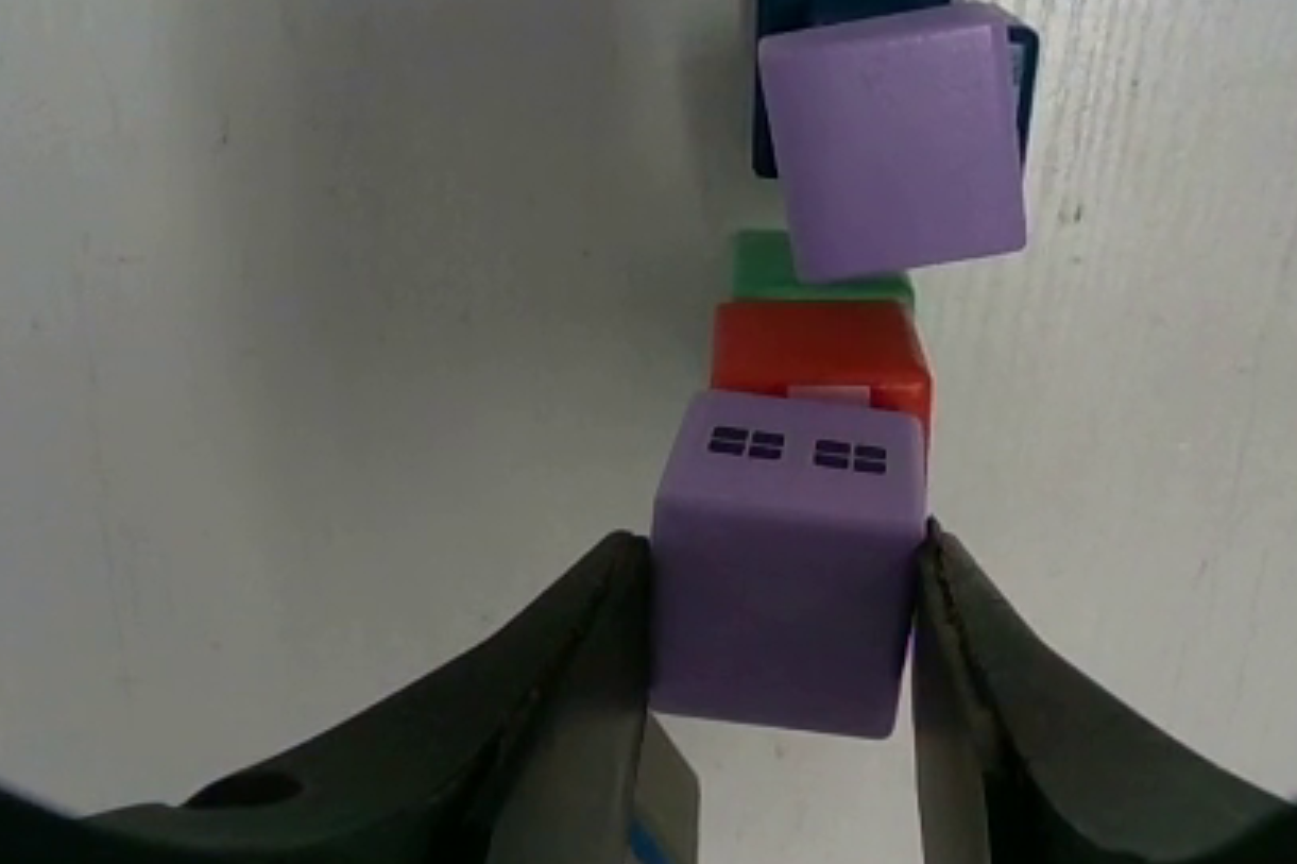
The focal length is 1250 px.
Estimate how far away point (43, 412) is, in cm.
22.5
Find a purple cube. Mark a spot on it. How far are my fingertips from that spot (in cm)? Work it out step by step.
Where the fingertips would meet: at (783, 556), depth ≈ 14.9 cm
Purple cube: at (788, 524), depth ≈ 13.8 cm
Ahead = object depth − fingertip depth = 13.8 − 14.9 = -1.1 cm
Right of the fingertips ≈ 0.1 cm
Down from the fingertips ≈ -0.5 cm
Distance = √(ahead² + right² + down²) = √((-1.1)² + 0.1² + (-0.5)²) = 1.2 cm
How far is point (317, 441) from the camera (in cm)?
23.1
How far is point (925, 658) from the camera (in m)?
0.12
